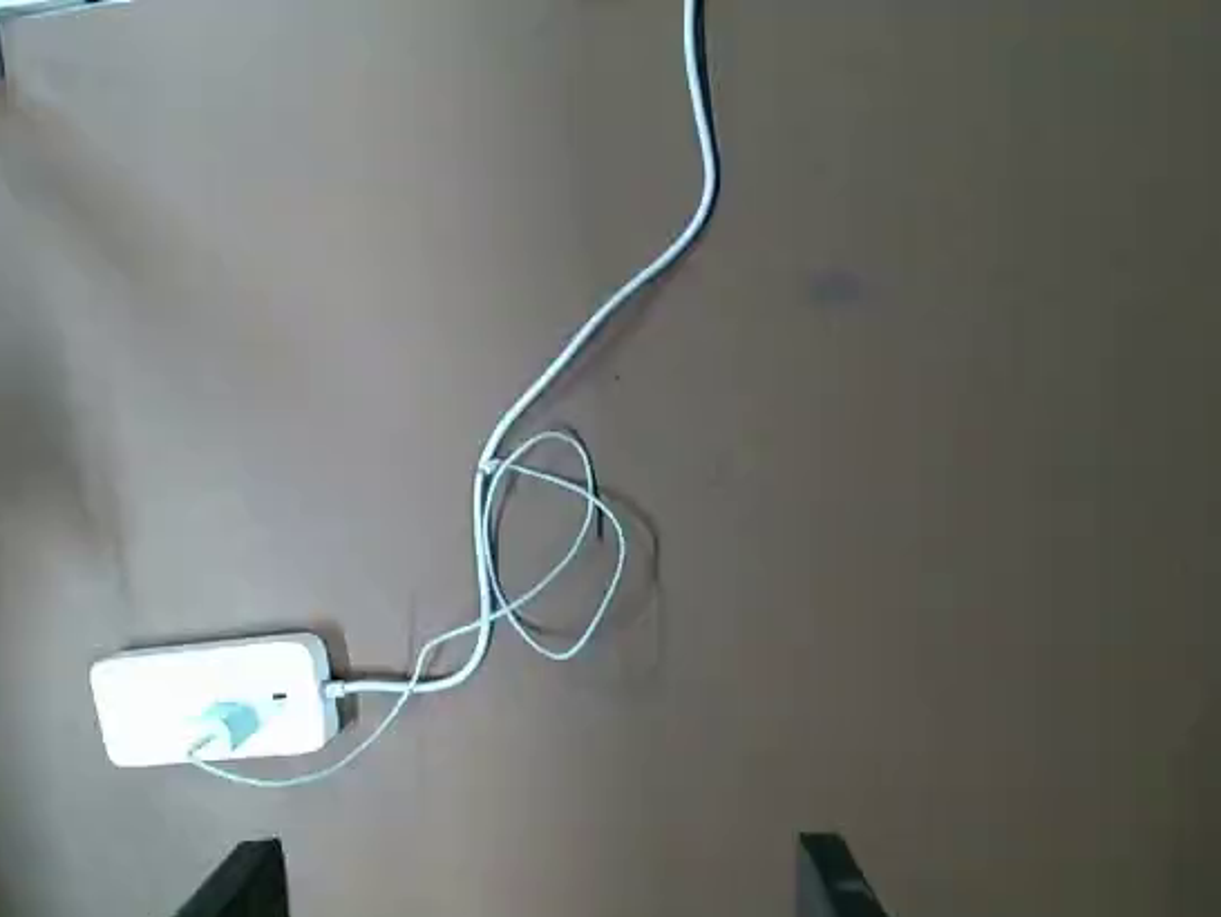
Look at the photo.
The span of the phone charger at [244, 698] from edge to edge is 9.1 cm.
The phone charger at [244, 698] sits 65.5 cm from the camera.
